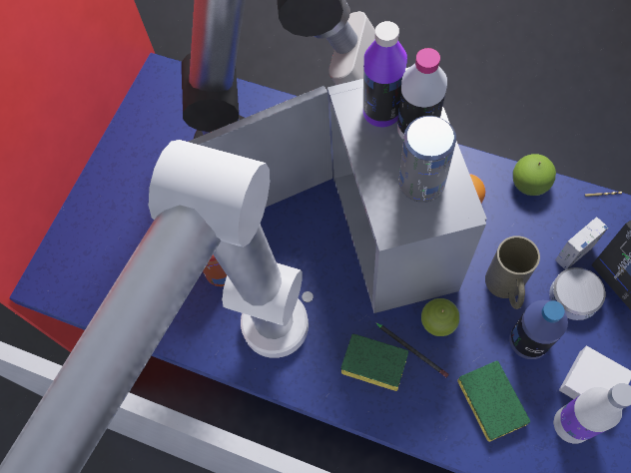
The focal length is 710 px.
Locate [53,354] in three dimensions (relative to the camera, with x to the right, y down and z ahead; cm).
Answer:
(-72.2, 32.6, 193.9)

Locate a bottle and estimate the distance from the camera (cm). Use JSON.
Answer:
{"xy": [593, 412], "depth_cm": 97.0}

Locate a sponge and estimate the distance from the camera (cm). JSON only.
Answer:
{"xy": [374, 361], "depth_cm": 114.2}

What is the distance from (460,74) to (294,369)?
54.90 inches

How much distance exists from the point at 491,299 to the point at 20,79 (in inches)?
33.34

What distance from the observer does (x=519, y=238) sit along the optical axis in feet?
3.742

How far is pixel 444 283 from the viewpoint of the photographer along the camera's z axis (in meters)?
1.166

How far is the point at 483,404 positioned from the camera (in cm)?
111.6

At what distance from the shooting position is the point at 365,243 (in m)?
1.253

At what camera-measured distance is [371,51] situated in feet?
3.052

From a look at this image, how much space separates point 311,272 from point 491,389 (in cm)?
36.4

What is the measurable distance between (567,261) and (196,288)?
645 millimetres

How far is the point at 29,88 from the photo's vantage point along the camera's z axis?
113.8cm

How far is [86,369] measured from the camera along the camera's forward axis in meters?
0.644

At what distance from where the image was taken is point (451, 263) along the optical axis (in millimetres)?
1087

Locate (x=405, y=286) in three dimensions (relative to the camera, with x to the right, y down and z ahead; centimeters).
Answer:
(14.5, 8.1, 113.0)

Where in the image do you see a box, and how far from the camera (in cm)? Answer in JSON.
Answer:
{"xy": [593, 373], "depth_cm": 111.4}
